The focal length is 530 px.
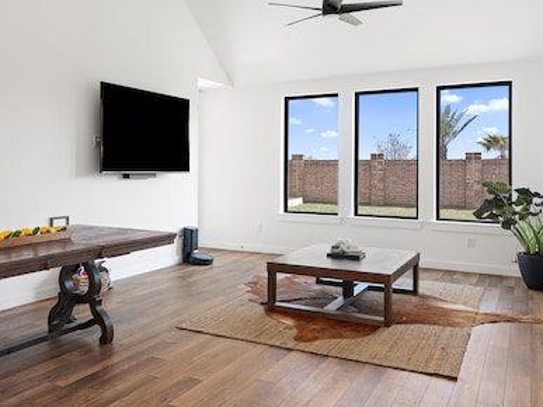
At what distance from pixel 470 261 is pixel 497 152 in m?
1.30

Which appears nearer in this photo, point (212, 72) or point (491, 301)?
point (491, 301)

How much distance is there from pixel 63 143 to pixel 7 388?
2525 mm

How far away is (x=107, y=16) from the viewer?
510 cm

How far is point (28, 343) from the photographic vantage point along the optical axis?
3.09 meters

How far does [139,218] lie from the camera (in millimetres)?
5721

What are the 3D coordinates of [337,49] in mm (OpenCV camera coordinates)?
(791, -1877, 6533)

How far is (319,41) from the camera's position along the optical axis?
6.46 meters

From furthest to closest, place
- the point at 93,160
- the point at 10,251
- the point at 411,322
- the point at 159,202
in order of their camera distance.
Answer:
the point at 159,202, the point at 93,160, the point at 411,322, the point at 10,251

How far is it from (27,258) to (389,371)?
214 cm

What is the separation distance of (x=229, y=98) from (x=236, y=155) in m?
0.83

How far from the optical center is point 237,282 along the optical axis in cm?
550

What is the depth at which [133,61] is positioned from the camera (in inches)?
216

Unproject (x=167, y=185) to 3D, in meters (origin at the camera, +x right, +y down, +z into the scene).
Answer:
(-1.23, -0.21, 6.18)

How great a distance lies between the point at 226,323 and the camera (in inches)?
159

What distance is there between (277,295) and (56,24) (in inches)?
125

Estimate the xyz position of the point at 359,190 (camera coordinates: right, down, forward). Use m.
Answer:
(1.13, -0.19, 7.14)

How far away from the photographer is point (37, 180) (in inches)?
174

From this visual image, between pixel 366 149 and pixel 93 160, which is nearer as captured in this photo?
pixel 93 160

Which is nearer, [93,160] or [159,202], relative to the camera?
[93,160]

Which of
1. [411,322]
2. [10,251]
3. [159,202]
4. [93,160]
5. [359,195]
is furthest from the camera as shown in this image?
[359,195]

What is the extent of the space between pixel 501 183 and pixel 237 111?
3.53 m

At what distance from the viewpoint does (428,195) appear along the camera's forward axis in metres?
6.67
